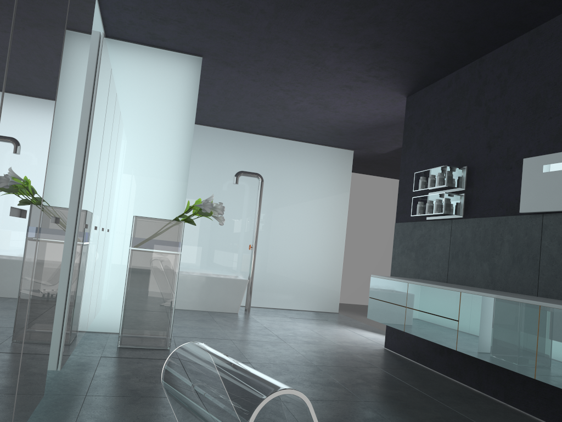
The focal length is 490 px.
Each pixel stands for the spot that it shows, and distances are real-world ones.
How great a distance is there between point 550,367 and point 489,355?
629 mm

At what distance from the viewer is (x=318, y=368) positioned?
545 cm

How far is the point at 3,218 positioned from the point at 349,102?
7016 millimetres

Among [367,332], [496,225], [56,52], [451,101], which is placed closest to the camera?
[56,52]

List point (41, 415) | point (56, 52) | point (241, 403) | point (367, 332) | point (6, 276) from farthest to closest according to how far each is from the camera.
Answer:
point (367, 332)
point (41, 415)
point (56, 52)
point (6, 276)
point (241, 403)

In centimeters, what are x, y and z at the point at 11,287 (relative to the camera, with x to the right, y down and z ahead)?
(-93, 23, 168)

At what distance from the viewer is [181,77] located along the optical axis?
6.54 meters

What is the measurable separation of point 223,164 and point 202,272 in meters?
2.53

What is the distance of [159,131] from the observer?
645 cm

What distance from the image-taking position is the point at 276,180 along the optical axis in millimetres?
10828

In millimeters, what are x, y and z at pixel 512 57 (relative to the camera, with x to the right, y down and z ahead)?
(2498, -1767, 5242)

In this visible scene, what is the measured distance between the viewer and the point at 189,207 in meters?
5.79

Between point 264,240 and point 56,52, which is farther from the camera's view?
point 264,240

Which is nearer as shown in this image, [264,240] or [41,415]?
[41,415]

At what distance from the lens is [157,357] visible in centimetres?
519

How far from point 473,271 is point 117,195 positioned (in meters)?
4.43

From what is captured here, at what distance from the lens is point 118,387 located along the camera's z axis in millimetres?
4048

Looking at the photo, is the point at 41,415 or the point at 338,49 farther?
the point at 338,49

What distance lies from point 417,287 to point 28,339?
4.00 m

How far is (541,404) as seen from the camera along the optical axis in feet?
14.3

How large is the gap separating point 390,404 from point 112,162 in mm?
3572

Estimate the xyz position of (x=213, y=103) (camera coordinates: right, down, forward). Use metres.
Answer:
(-1.21, -2.13, 8.79)

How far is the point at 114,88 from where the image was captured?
14.0 feet
